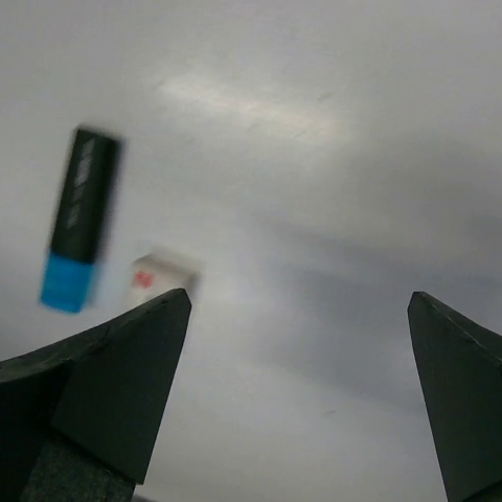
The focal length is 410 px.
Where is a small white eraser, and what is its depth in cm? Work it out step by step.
Pixel: (162, 271)
Edge pixels: (131, 281), (198, 268)
Size in the image = √((198 − 131)² + (281 − 268)²) = 68 px
Actual size ≈ 3.7 cm
Distance from the camera = focal length × actual size / size in the image = 410 × 3.7 / 68 = 22.3 cm
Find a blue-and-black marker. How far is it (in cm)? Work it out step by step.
Pixel: (95, 151)
Edge pixels: (60, 309), (99, 133)
Size in the image = √((99 − 60)² + (309 − 133)²) = 180 px
Actual size ≈ 10.4 cm
Distance from the camera = focal length × actual size / size in the image = 410 × 10.4 / 180 = 23.7 cm
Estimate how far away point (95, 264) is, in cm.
24.1
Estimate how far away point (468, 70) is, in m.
0.197
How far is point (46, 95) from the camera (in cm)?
22.4
